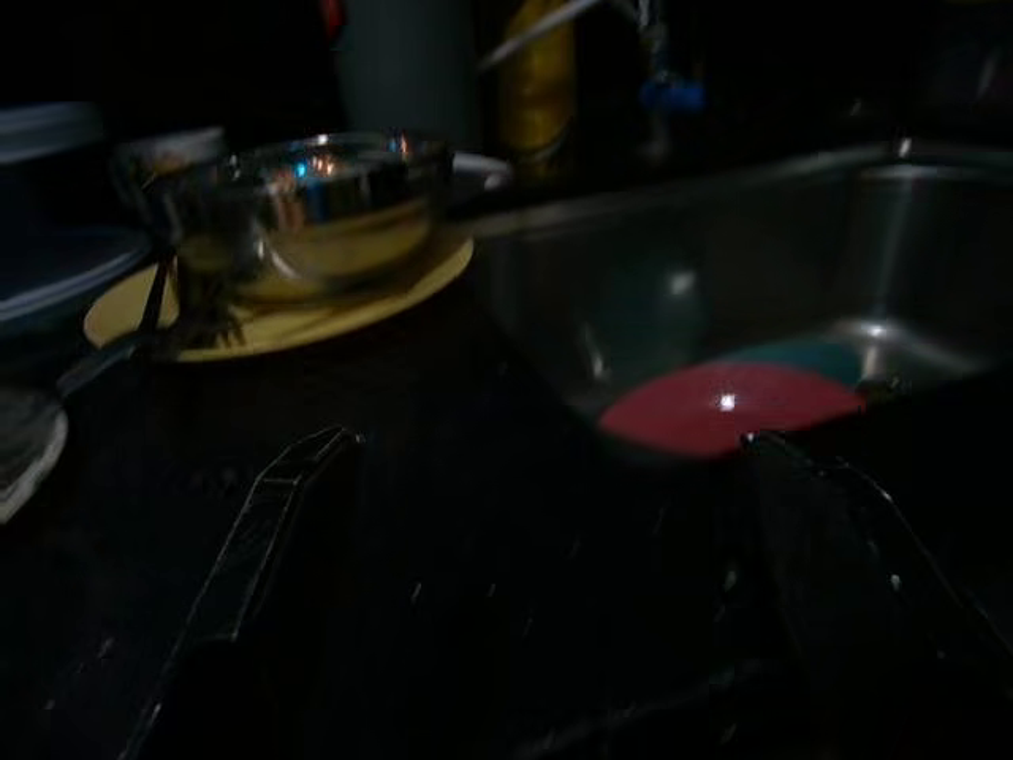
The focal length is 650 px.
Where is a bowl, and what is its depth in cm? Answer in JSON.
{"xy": [314, 244], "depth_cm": 31.6}
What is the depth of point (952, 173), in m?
0.59
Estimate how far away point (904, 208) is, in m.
0.61
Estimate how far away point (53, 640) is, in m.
0.16
